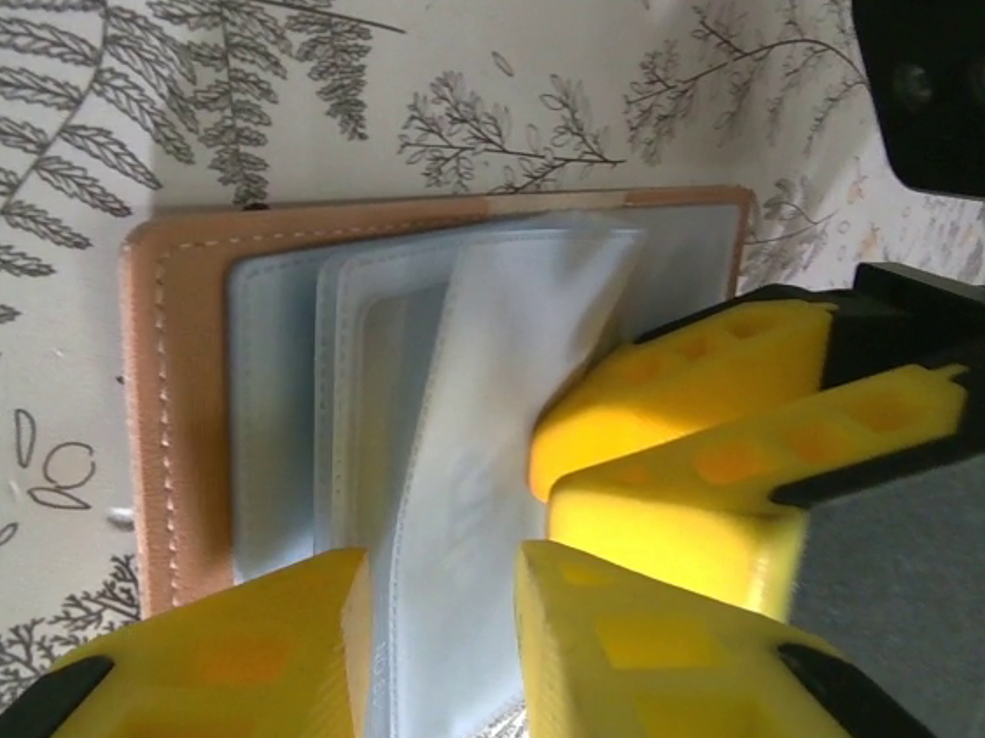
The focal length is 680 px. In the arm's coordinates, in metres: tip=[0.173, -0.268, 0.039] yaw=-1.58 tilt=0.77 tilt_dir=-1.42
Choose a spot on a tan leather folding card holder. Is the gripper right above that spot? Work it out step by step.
Tan leather folding card holder: at (182, 415)
Where the gripper would land: (358, 519)
Gap right in the image: about -0.023 m
Gap up in the image: about 0.026 m
Image right, in the arm's axes = (cos(yaw), sin(yaw)) = (cos(-1.58), sin(-1.58)) = (-0.009, -1.000)
Image up, in the arm's axes = (-sin(yaw), cos(yaw)) = (1.000, -0.009)
Move = gap right * image right + gap up * image up = -0.023 * (-0.009, -1.000) + 0.026 * (1.000, -0.009) = (0.026, 0.023) m
Goal = tip + move = (0.173, -0.268) + (0.026, 0.023) = (0.199, -0.245) m
Distance to move = sqrt(0.026^2 + 0.023^2) = 0.035 m
Lined up (within 0.02 m)? 0.035 >= 0.02, so no
